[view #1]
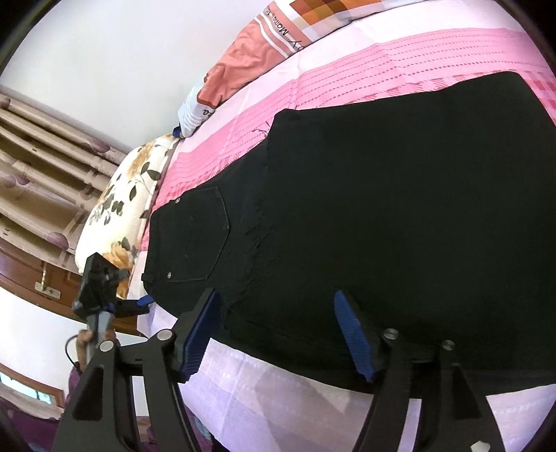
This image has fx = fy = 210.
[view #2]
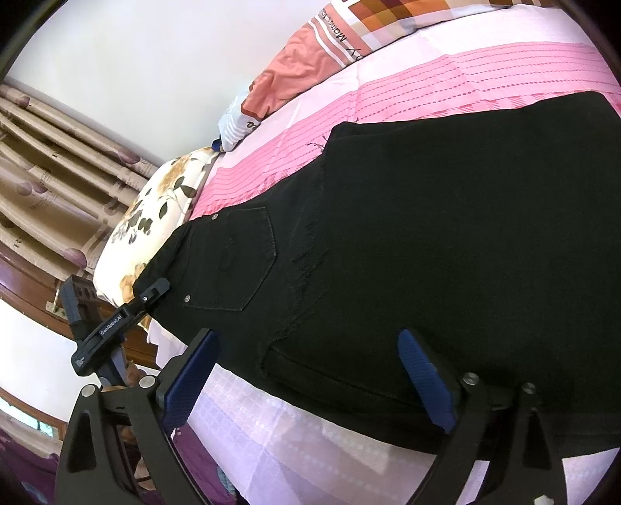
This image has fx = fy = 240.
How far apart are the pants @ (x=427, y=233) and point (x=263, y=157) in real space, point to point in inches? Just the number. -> 13.9
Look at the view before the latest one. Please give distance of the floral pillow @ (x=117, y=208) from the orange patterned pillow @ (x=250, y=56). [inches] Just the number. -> 24.5
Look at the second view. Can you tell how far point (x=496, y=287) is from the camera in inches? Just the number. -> 3.3
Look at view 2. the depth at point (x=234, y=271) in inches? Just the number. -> 9.2
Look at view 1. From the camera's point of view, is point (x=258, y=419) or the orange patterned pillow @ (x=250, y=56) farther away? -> orange patterned pillow @ (x=250, y=56)
